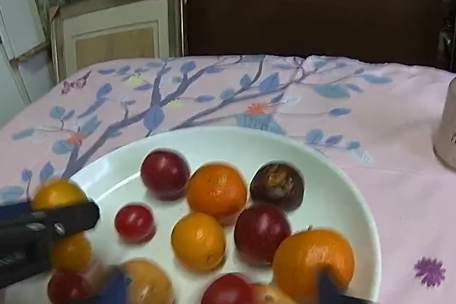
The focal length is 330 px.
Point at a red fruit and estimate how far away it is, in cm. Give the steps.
Position in the image: (261, 229)
Opposite edges: (243, 258), (276, 206)
Apparent size = √((276 - 243)² + (258 - 206)²) = 62 px
Actual size ≈ 3.9 cm
Depth = focal length × actual size / apparent size = 330 × 3.9 / 62 = 20.8 cm
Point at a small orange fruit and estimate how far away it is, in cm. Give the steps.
Position in the image: (216, 190)
Opposite edges: (189, 180), (246, 201)
Apparent size = √((246 - 189)² + (201 - 180)²) = 61 px
Actual size ≈ 4.4 cm
Depth = focal length × actual size / apparent size = 330 × 4.4 / 61 = 23.8 cm
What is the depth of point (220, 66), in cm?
46.8
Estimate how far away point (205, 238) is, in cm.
20.2
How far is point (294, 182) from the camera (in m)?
0.238
